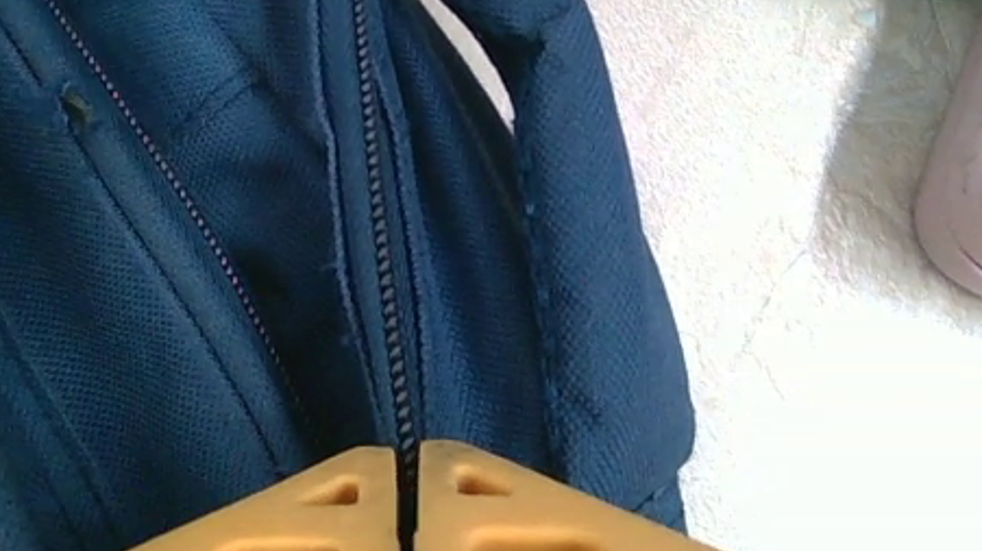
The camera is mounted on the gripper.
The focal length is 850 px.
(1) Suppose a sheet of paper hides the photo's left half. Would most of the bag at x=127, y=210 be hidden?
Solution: Yes
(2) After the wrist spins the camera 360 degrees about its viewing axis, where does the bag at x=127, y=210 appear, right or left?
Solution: Left
